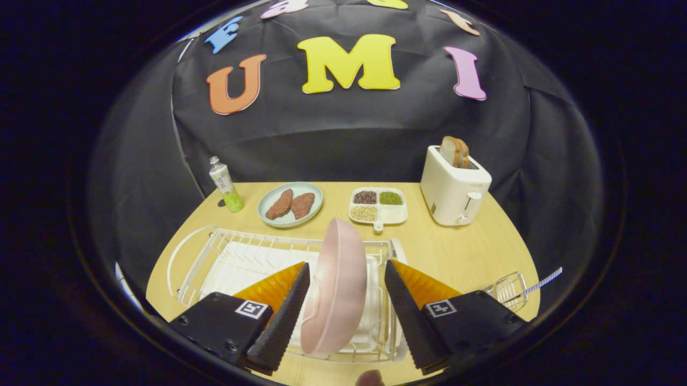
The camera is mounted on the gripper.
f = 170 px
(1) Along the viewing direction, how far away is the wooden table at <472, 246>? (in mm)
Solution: 339
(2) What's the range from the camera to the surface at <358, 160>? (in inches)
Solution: 26.1
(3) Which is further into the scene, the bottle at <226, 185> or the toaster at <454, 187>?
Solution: bottle
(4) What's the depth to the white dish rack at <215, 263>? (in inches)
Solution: 12.3
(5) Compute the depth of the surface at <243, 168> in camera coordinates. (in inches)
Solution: 27.3
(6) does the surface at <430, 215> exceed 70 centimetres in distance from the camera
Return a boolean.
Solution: False
